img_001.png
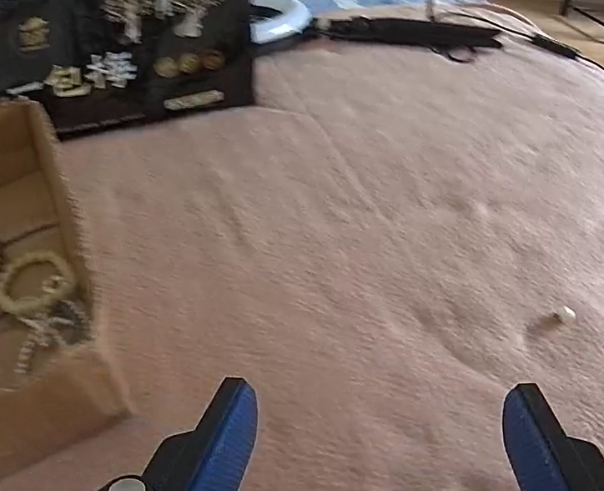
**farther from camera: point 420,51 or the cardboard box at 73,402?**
Point 420,51

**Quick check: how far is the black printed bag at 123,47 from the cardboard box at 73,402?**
305 mm

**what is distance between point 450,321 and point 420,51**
390 mm

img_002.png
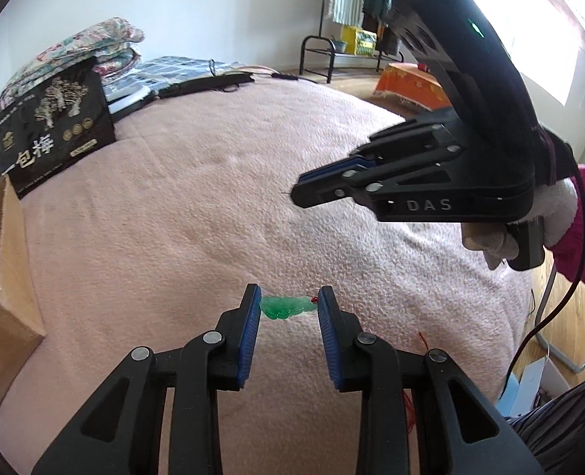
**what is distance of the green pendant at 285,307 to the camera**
122 mm

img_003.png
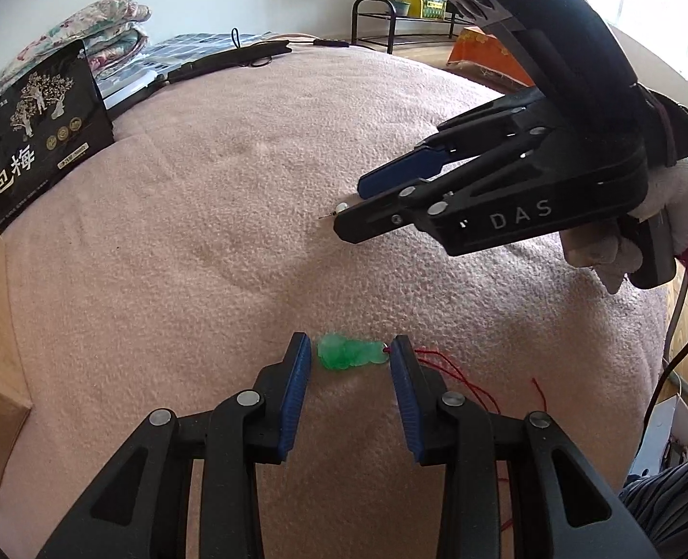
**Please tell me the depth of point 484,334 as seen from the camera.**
132 mm

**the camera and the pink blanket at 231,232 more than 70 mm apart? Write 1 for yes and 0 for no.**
1

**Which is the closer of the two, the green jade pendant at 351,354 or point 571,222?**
Point 571,222

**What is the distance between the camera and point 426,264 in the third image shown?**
154 mm

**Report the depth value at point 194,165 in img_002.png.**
238 mm

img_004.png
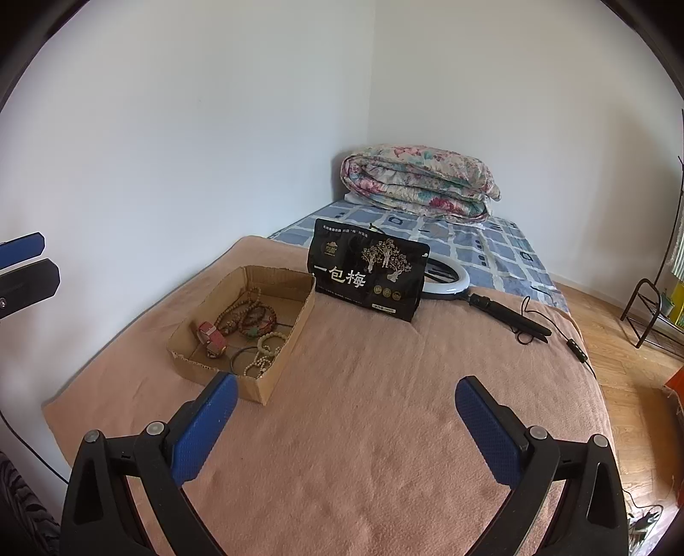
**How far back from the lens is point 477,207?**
1041 mm

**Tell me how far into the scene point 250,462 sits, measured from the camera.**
255 mm

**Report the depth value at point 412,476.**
251 mm

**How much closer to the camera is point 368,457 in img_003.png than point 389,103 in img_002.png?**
1334 mm

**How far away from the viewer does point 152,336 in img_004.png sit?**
402 mm

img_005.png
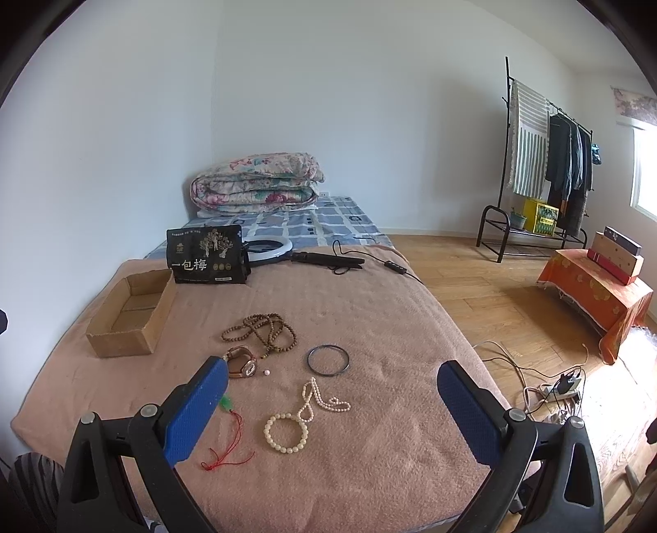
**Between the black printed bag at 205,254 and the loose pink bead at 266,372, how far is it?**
386 mm

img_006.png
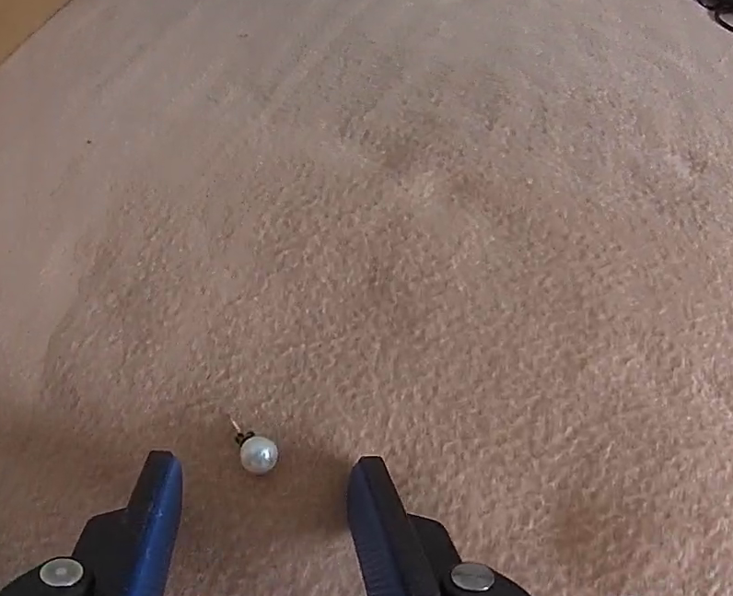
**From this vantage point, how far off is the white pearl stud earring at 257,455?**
125 mm

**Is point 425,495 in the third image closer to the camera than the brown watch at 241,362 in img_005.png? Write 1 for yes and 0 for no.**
1

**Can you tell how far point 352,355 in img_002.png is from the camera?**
74 mm

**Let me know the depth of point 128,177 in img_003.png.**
200 mm

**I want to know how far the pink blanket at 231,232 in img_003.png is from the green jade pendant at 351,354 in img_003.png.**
98 mm

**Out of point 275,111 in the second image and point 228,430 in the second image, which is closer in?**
Point 228,430 in the second image

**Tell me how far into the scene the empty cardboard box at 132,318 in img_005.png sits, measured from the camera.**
464 mm

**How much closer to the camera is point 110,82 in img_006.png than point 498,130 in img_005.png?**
1332 mm

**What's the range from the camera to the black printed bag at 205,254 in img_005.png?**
606 mm

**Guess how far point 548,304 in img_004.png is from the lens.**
589 mm

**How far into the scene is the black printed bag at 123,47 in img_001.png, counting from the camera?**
392 mm

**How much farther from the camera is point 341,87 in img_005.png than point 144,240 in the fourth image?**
960 mm

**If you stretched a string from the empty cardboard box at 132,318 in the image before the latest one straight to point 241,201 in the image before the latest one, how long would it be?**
970 mm

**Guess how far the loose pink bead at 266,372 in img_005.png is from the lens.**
380 mm

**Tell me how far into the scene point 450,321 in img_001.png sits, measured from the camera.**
271 mm

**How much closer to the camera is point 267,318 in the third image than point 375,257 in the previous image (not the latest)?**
648 mm

